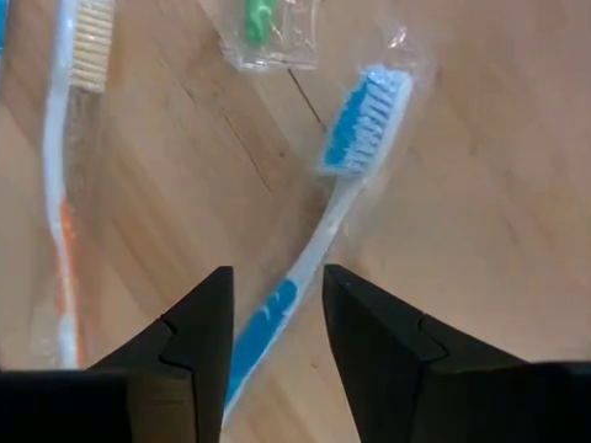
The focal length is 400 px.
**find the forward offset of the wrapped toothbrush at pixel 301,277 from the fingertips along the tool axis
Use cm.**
1.0 centimetres more.

